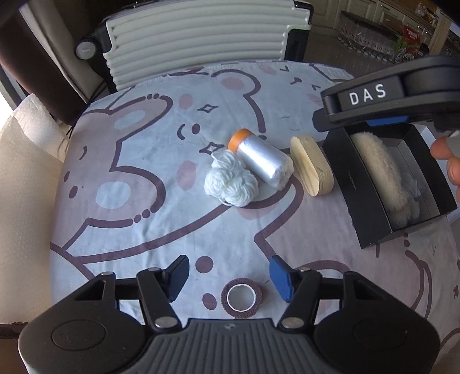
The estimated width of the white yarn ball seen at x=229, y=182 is 6 cm.
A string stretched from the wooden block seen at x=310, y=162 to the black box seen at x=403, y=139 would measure 26 cm.
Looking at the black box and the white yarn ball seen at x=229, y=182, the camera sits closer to the white yarn ball.
